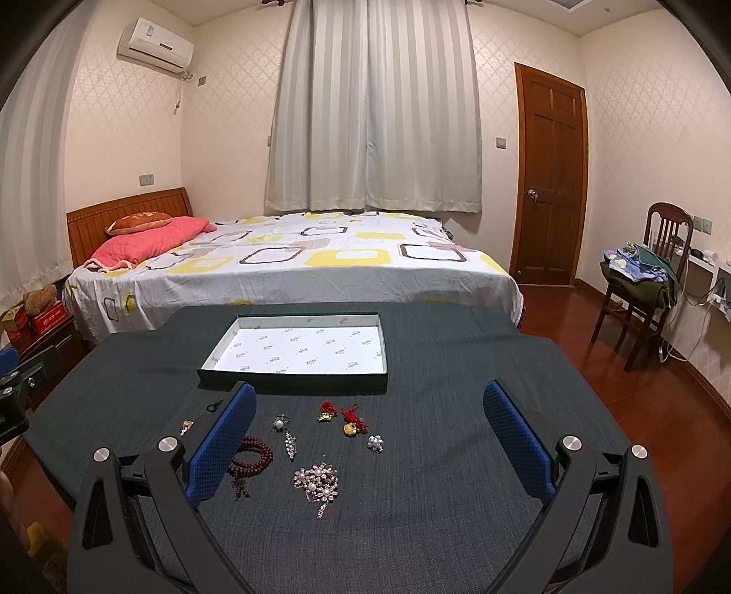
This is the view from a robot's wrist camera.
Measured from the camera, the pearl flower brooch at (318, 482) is 0.27 meters away.
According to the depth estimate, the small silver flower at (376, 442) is 0.33 meters from the camera.
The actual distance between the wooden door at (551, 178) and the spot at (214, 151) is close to 2.91 meters.
